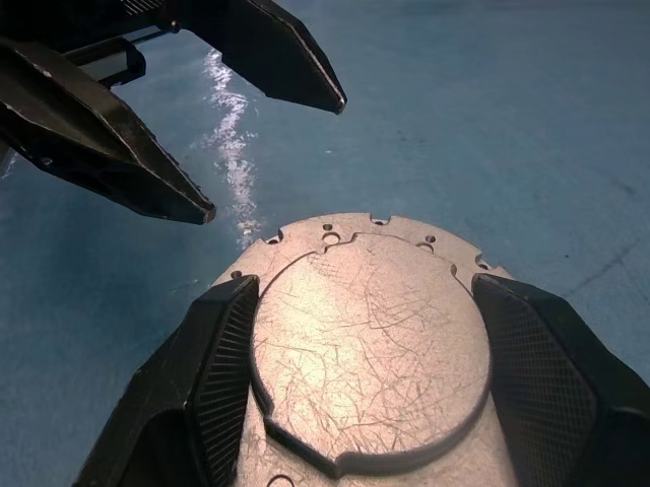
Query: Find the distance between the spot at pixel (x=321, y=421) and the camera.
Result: The camera is 7.5 centimeters from the spot at pixel (x=321, y=421).
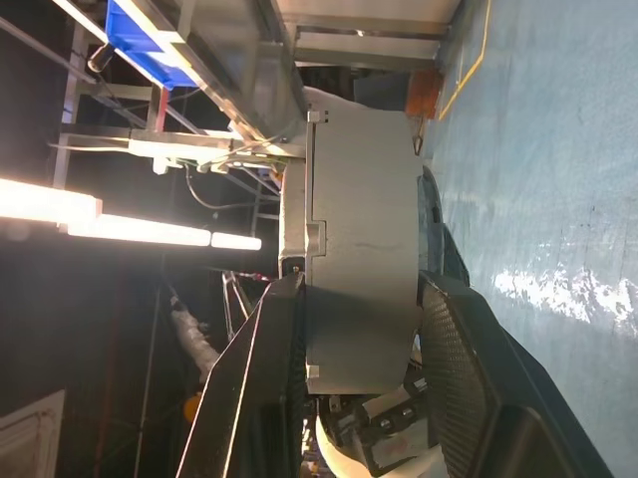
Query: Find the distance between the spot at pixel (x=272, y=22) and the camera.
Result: The camera is 78.1 centimeters from the spot at pixel (x=272, y=22).
